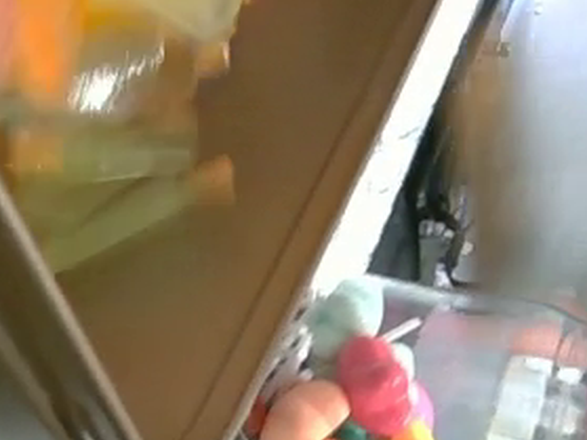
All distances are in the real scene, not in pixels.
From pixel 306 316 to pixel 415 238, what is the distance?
288 mm

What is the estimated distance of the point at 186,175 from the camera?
0.149m

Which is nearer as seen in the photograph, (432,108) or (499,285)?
(499,285)

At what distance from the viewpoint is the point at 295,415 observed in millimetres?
186

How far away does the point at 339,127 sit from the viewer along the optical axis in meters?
0.156

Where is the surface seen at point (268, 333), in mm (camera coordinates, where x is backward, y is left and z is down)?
(-125, 4, 17)

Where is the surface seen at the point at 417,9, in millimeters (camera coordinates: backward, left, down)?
(-180, -25, -43)

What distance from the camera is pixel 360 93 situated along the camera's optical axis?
0.534ft

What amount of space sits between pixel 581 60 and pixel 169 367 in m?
0.072

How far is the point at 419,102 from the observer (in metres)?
0.431

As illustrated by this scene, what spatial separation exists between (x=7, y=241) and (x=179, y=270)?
6.3 cm

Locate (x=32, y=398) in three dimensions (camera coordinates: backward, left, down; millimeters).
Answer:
(-90, 30, 20)

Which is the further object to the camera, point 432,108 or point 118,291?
point 432,108

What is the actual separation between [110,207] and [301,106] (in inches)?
1.73

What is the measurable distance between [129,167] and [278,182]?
1.03 inches

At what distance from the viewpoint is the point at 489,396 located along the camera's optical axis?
18.9cm

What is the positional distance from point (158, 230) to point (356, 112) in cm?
4.4

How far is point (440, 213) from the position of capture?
0.492 metres

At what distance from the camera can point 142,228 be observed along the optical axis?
14.3 cm

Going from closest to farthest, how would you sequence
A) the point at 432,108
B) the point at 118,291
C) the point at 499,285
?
1. the point at 499,285
2. the point at 118,291
3. the point at 432,108

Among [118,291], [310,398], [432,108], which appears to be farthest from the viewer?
[432,108]

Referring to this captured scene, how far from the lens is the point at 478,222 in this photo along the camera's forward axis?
86mm
